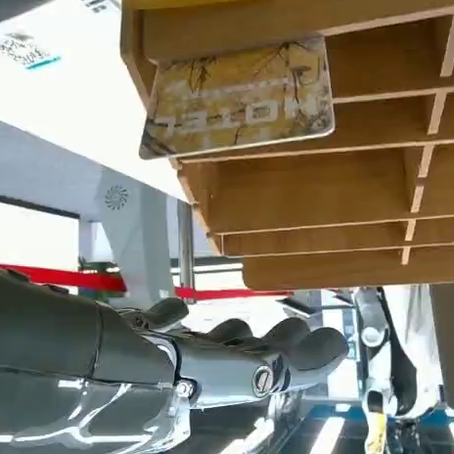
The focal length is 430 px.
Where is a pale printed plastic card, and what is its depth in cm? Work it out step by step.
Location: (242, 101)
Opposite edges: (148, 111), (330, 85)
Apparent size = √((330 - 148)² + (111 - 85)²) = 184 px
Physical size ≈ 5.6 cm
Depth = focal length · physical size / apparent size = 430 · 5.6 / 184 = 13.1 cm
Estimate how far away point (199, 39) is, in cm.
13.7
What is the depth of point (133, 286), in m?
1.460
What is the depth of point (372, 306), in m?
1.834
